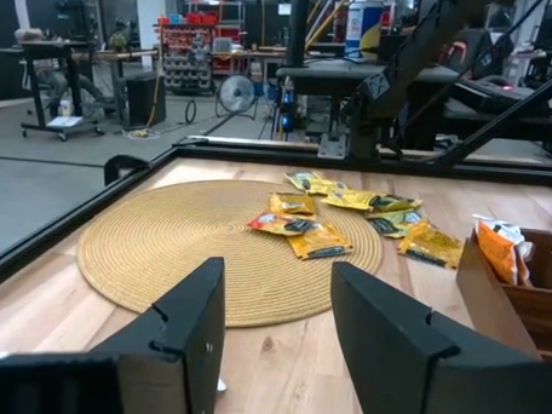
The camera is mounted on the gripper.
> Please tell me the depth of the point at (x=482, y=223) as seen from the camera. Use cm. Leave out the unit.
36.8
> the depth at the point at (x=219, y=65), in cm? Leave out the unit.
377.0
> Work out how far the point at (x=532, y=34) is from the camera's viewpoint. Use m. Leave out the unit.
3.533
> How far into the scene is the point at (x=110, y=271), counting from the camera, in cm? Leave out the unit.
38.2
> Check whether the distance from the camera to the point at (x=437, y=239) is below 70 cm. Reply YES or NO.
YES
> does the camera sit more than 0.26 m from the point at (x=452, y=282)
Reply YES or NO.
YES
